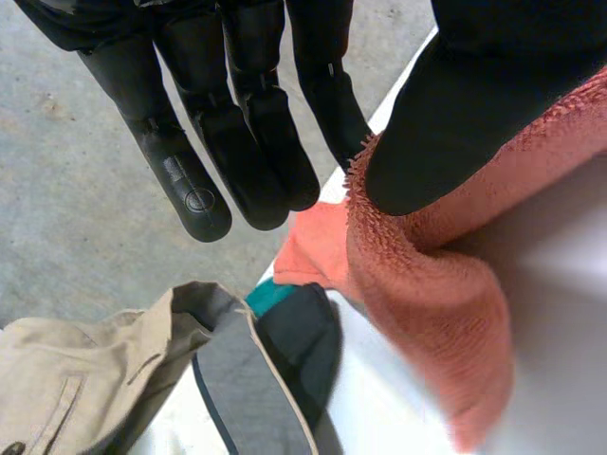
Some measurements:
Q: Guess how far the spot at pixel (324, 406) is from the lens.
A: 0.248 meters
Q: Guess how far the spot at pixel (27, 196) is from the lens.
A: 0.547 meters
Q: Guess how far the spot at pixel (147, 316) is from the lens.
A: 0.331 meters
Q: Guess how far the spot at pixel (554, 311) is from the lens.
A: 0.158 meters
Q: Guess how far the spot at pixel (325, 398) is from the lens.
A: 0.251 meters
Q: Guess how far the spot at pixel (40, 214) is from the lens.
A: 0.554 meters
